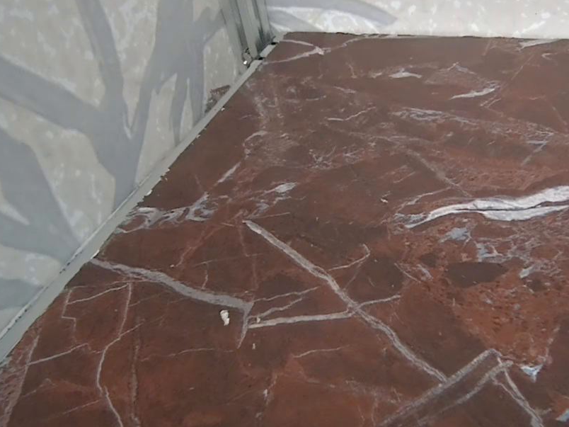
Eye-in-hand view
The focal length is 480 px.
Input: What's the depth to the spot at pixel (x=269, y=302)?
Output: Around 0.23 m.
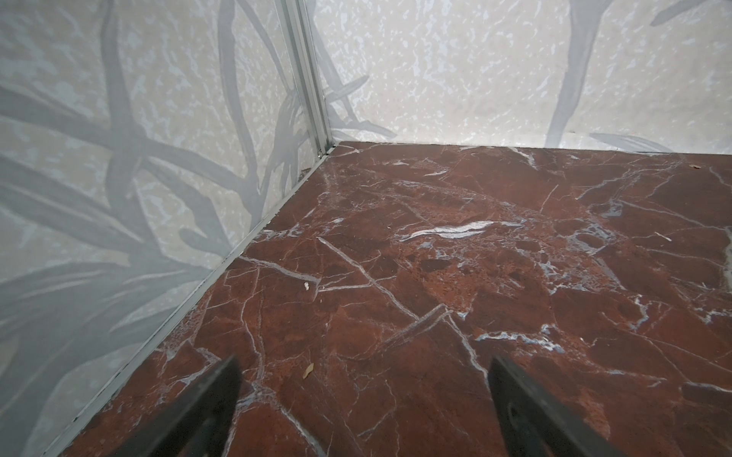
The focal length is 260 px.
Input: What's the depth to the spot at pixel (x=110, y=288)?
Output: Around 0.25 m.
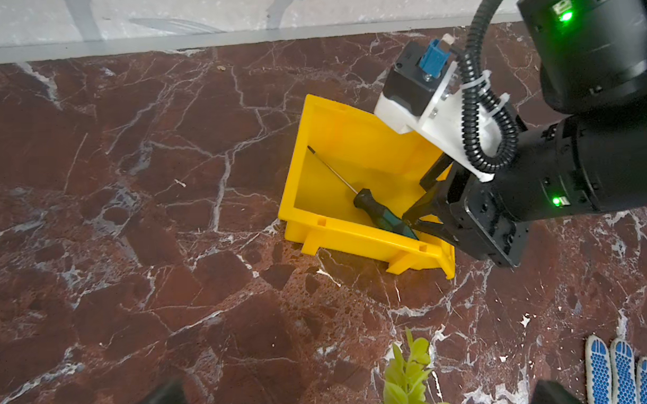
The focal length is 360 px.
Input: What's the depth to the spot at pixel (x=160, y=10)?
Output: Around 0.42 m.
